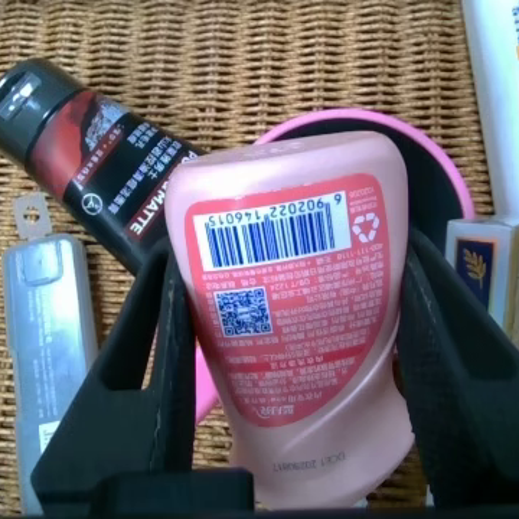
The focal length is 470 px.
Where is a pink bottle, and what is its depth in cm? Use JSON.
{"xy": [289, 208], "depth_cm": 9.2}
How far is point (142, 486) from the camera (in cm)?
6.1
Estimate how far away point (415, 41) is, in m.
0.24
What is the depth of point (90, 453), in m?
0.07
